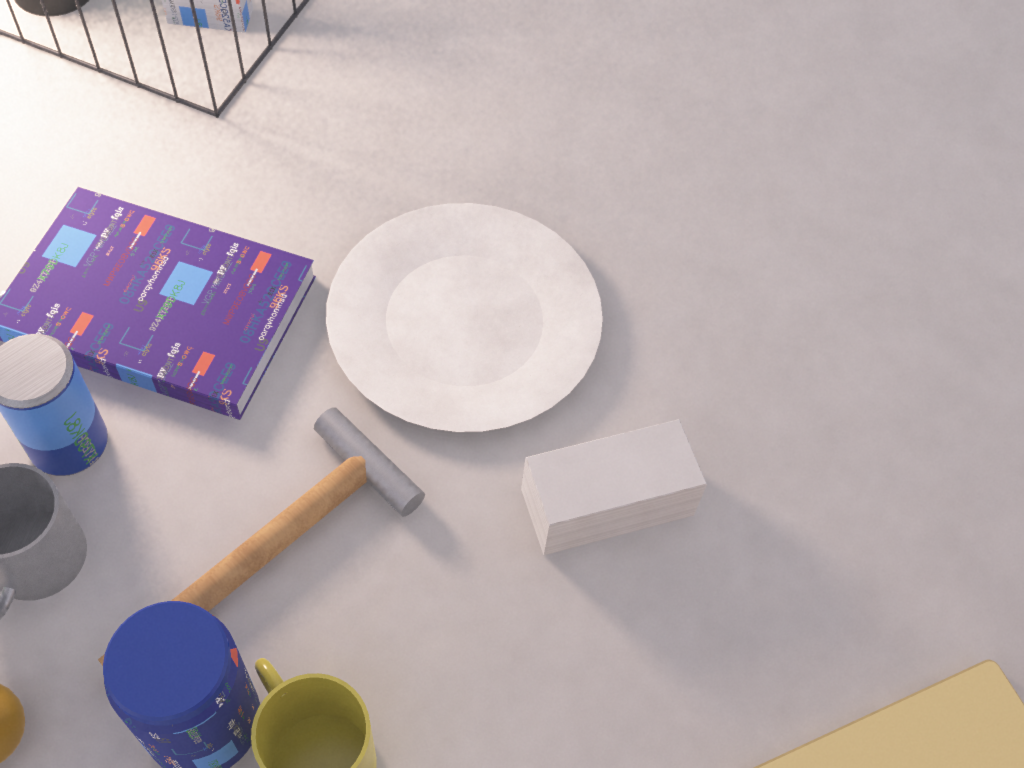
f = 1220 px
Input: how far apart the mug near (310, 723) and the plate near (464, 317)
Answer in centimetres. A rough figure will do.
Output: 39
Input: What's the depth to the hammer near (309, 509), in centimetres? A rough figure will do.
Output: 98
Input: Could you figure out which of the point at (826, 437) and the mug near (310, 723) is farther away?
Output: point at (826, 437)
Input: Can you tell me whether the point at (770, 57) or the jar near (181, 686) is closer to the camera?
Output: jar near (181, 686)
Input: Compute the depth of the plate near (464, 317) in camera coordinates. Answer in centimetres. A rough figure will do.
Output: 111
